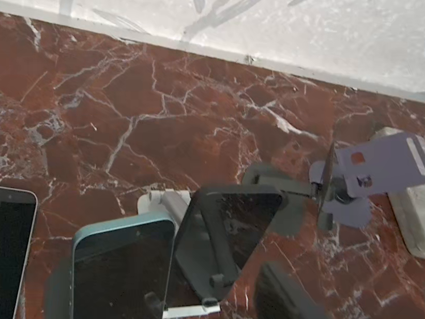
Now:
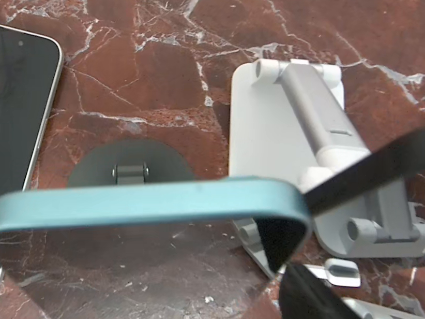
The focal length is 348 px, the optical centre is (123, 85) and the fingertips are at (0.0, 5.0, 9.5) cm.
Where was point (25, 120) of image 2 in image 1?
[15, 249]
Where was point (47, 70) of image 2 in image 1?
[29, 212]
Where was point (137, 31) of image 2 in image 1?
[80, 183]
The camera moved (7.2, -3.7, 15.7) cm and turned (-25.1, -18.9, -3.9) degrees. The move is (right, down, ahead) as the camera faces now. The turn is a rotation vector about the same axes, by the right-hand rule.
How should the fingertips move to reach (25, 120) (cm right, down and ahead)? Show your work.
Same point in image 1: (15, 249)
Lens distortion: small
Corrected for the turn = (15, 249) rotated by (25.1, 18.9, 3.9) degrees = (134, 79)
Shift in x = 134 - 25 = 109 px
Pixels from centre = 134 - 123 = 11 px
Depth = (focal length * move right - pixels from centre * move ahead) / shift = (348 * 7.2 - 11 * 15.7) / 109 = (2505.6 - 172.7) / 109 = 2332.9 / 109 = 21.4 cm
Right of the camera ~ -6.1 cm
Down from the camera ~ 2.0 cm
From the fingertips = (right, down, depth) - fingertips = (-6.1, 2.0, 21.4) - (0.0, 5.0, 9.5) = (-6.1, -3.0, 11.9) cm
Would closing now pinch that exact spot? no
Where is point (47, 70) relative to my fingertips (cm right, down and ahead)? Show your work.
Same point in image 1: (29, 212)
Lens distortion: small
Corrected for the turn = (29, 212) rotated by (25.1, 18.9, 3.9) degrees = (147, 49)
Shift in x = 147 - 47 = 100 px
Pixels from centre = 147 - 123 = 24 px
Depth = (focal length * move right - pixels from centre * move ahead) / shift = (348 * 7.2 - 24 * 15.7) / 100 = (2505.6 - 376.8) / 100 = 2128.8 / 100 = 21.3 cm
Right of the camera = (x - centre x) * depth / focal length = (47 - 123) * 21.3 / 348 = -4.7 cm
Down from the camera = (y - centre y) * depth / focal length = (70 - 85) * 21.3 / 348 = -0.9 cm
From the fingertips = (right, down, depth) - fingertips = (-4.7, -0.9, 21.3) - (0.0, 5.0, 9.5) = (-4.7, -5.9, 11.8) cm
Would closing now pinch that exact spot? no
